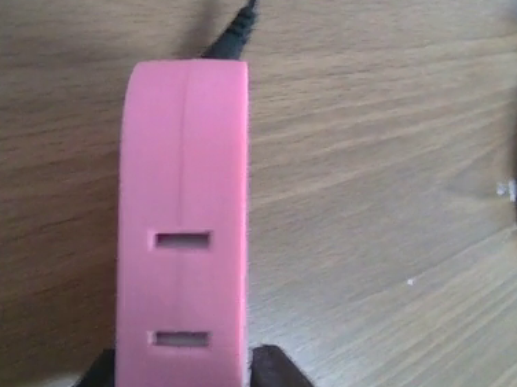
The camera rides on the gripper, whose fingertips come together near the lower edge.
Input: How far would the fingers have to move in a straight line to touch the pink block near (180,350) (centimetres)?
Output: 3.1
